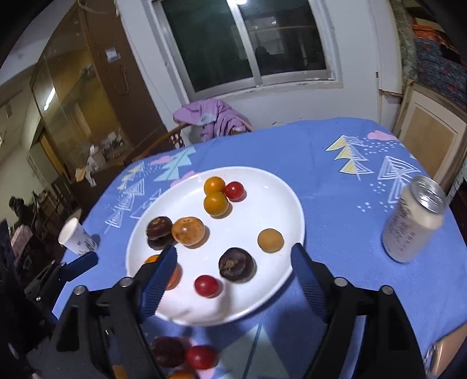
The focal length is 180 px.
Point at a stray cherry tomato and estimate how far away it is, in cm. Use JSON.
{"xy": [234, 191], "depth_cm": 27.6}
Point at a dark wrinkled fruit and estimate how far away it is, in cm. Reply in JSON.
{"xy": [172, 346], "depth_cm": 12.7}
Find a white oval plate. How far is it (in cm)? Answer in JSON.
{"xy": [271, 204], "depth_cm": 25.5}
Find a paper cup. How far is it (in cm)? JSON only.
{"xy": [85, 244], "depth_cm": 28.0}
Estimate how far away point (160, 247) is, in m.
0.249
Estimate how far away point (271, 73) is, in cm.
103.5
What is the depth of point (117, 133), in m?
1.263
